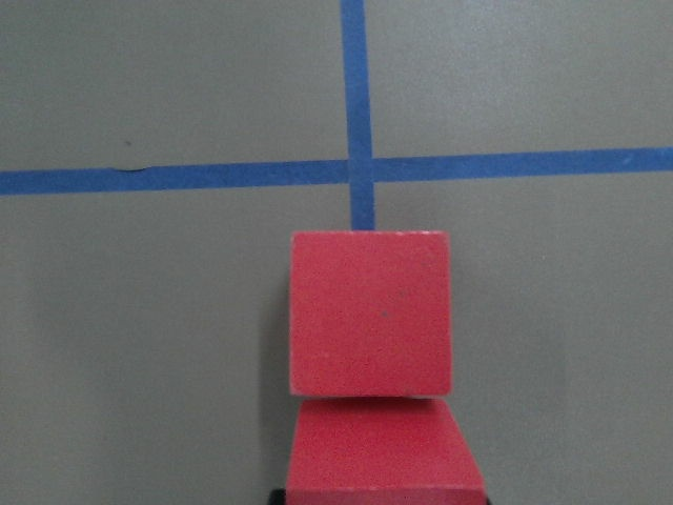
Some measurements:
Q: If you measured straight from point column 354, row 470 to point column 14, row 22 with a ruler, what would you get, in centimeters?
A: about 23 centimeters
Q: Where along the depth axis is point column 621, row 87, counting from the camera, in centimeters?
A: about 20 centimeters
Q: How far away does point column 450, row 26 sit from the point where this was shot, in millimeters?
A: about 203 millimeters
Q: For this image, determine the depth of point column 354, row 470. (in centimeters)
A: about 13 centimeters
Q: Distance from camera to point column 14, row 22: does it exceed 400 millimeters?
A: no
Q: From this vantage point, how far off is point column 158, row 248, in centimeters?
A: about 20 centimeters
